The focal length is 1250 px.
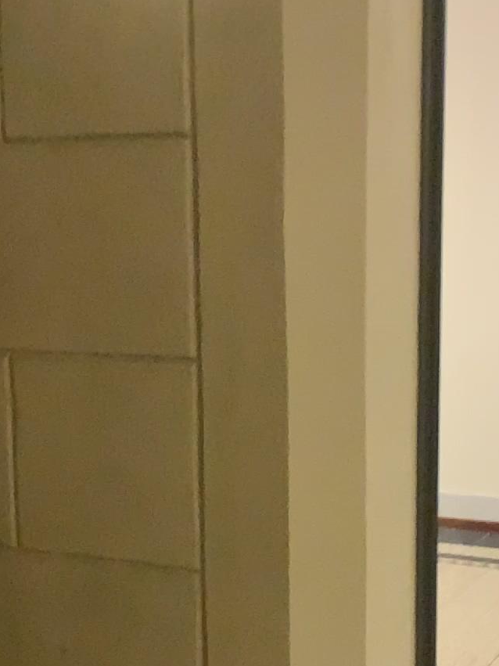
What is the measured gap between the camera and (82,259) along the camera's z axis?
2.32m

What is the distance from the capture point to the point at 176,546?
2268mm

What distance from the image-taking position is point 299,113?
84.1 inches

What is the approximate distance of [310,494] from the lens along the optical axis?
2182 mm

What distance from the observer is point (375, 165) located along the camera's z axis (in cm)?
228

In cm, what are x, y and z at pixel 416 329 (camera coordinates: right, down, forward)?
(32, -1, 241)

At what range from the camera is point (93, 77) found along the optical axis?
2.28m

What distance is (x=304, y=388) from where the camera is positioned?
7.12 ft

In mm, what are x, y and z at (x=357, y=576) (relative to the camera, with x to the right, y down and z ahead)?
(197, 442, 2238)

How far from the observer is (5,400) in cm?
241

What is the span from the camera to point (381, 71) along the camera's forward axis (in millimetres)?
2275
